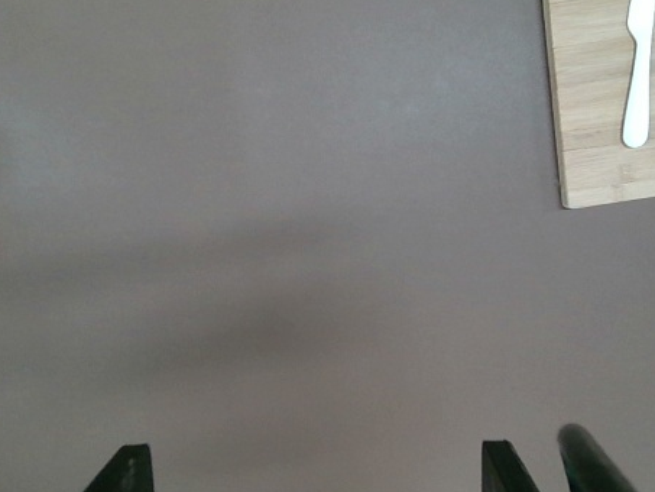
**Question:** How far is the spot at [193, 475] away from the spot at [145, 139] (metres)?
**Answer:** Estimated: 0.345 m.

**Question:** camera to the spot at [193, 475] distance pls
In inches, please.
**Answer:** Around 23.2 in.

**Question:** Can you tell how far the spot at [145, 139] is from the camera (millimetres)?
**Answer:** Around 532 mm.

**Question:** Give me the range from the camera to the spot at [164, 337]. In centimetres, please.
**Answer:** That's 56.5 cm.

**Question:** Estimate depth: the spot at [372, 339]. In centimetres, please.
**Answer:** The depth is 55.7 cm.

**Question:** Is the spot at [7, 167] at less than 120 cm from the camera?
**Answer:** Yep

